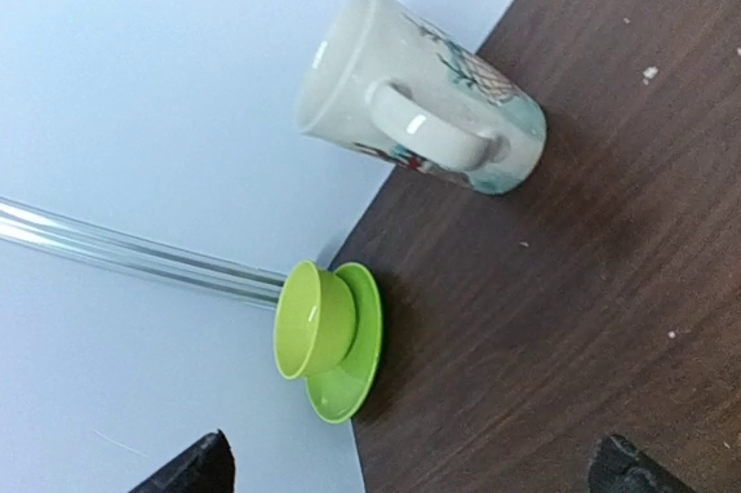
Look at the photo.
Looking at this photo, what's the depth of the green dish at [337, 390]? (Unit: millimetres)
Answer:
around 384 millimetres
Tell me the horizontal and vertical moves to align the end effector with the mug. (Unit: millimetres)
Answer:
left by 8 millimetres, up by 71 millimetres
distance left right from fingers to the green dish at [337, 390]? (Unit: millimetres)
Answer:
left by 69 millimetres
fingertips to the mug, forward component along the approach axis only? (Unit: millimetres)
Answer:
around 124 millimetres
